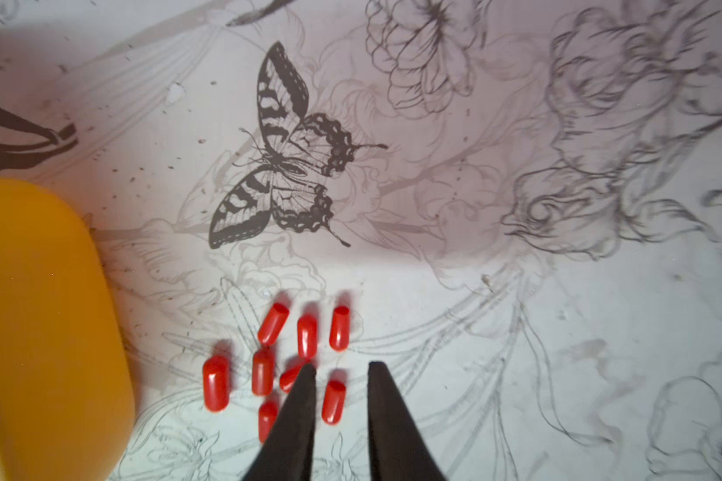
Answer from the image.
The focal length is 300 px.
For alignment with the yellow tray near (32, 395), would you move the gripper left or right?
In the photo, the yellow tray near (32, 395) is found to the left of the gripper.
